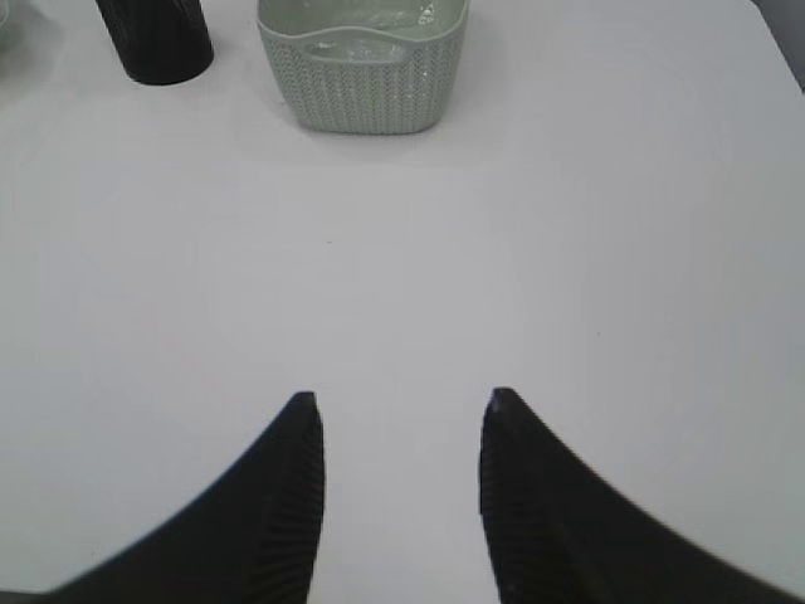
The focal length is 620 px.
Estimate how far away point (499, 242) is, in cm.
42.7
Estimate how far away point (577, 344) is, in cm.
37.9
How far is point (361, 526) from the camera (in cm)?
31.8
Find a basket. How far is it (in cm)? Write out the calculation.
Position in the image: (361, 66)
Opposite edges: (272, 67), (457, 67)
Size in the image = 457 - 272 = 185 px
Actual size ≈ 13.3 cm
Distance = focal length * actual size / size in the image = 620 * 13.3 / 185 = 44.6 cm
